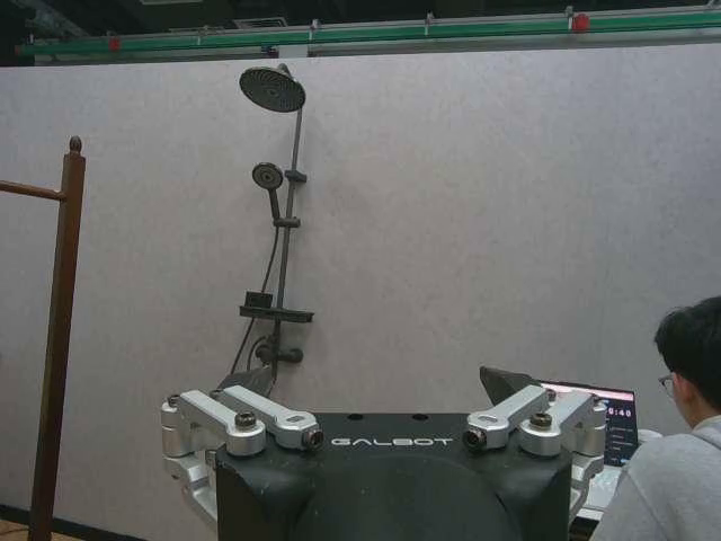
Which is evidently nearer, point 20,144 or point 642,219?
point 642,219

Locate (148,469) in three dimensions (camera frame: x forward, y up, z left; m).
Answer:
(1.930, -0.868, 0.912)

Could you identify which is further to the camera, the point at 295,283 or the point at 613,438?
the point at 295,283

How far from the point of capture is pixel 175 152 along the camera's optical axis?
1980 millimetres

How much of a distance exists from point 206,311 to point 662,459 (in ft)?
5.48

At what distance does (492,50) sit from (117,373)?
3.30 metres

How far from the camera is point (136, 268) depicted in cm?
199.6

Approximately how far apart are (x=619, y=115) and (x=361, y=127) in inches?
37.18

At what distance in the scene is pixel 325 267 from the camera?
1.79 metres

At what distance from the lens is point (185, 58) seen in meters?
3.86

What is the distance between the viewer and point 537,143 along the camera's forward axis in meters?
1.62

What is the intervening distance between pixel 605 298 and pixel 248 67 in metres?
1.70

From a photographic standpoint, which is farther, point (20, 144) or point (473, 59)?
point (20, 144)

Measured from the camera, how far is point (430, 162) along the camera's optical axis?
1.71 m

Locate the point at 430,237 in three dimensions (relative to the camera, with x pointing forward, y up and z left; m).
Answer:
(1.697, 0.136, -0.290)

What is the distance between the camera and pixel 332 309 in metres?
1.77

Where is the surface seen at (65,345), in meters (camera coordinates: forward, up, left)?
(1.092, -0.182, 0.721)

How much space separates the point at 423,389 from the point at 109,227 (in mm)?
1586

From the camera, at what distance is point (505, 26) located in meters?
3.23

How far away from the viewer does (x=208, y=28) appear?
3814 millimetres

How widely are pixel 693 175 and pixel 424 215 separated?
3.030 ft
